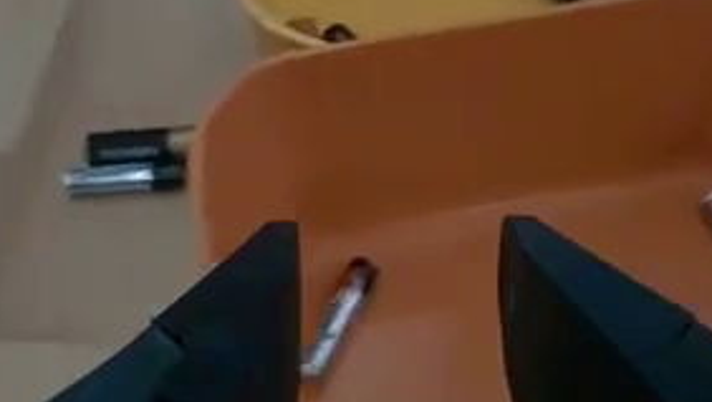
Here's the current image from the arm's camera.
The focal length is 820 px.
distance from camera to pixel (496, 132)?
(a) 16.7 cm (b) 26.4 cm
(b) 26.4 cm

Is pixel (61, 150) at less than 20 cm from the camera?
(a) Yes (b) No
(b) No

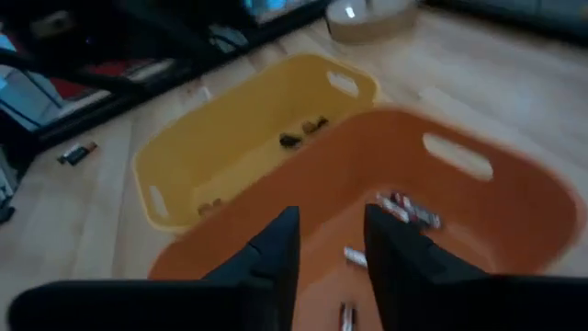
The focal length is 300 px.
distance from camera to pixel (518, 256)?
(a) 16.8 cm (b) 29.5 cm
(a) 16.8 cm

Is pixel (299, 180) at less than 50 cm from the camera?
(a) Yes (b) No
(a) Yes

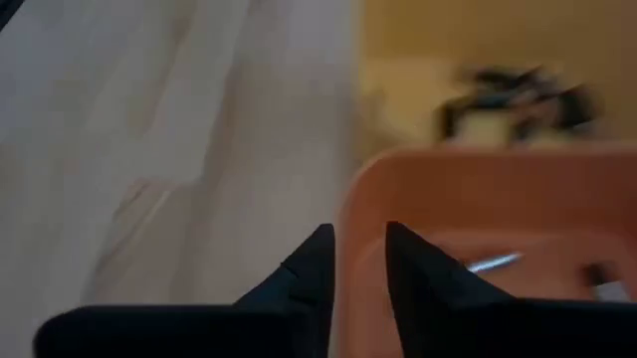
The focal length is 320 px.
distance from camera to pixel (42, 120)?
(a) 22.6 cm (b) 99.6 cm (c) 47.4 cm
(a) 22.6 cm

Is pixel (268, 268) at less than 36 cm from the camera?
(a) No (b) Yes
(b) Yes

